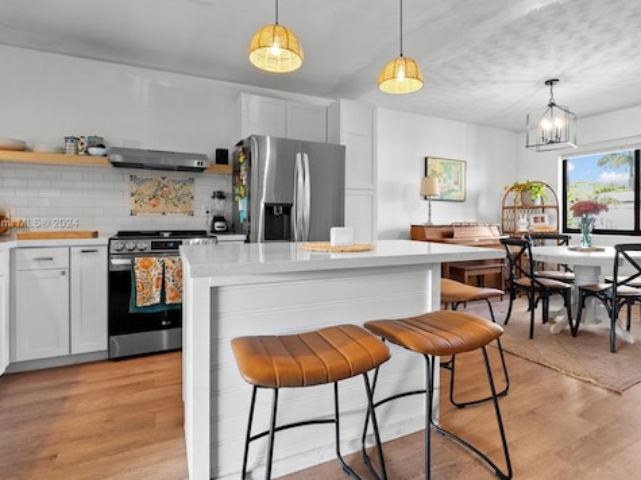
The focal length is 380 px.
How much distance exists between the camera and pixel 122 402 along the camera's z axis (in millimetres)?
2242

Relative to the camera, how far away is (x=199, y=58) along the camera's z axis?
10.9 ft

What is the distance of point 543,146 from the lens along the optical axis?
3709 millimetres

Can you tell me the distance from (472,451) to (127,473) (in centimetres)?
145

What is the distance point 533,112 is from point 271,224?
379 centimetres

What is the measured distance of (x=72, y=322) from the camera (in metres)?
2.77

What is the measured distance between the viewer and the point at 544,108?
456 centimetres

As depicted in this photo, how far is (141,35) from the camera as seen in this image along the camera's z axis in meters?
2.93

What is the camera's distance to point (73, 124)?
3.31 meters

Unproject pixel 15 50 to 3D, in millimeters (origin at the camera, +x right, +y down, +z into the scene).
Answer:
(-2440, -1529, 3122)

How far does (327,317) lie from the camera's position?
1633 mm

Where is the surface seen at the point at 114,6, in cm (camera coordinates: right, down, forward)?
(-136, -156, 253)

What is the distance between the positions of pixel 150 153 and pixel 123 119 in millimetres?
577

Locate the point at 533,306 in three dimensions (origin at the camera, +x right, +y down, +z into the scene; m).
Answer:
(1.84, 0.57, 3.24)

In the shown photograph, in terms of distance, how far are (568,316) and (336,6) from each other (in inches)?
125

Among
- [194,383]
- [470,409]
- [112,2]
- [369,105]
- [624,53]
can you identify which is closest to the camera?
[194,383]

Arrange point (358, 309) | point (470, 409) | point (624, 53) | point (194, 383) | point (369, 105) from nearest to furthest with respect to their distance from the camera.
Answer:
point (194, 383) → point (358, 309) → point (470, 409) → point (624, 53) → point (369, 105)

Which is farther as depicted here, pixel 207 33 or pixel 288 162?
pixel 288 162

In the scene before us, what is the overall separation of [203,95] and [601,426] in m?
3.92

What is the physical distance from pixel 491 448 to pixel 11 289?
2.98 meters

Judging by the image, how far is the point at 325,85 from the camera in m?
3.95

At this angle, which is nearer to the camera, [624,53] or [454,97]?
[624,53]

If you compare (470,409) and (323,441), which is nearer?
(323,441)
